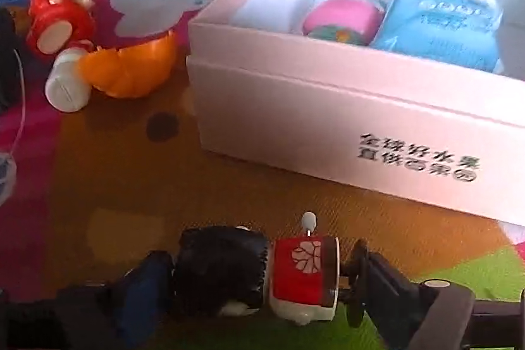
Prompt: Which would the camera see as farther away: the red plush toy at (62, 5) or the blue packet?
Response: The red plush toy lies farther out.

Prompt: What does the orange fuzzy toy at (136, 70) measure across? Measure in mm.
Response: About 30 mm.

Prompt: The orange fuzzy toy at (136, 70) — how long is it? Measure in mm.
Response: Looks like 54 mm.

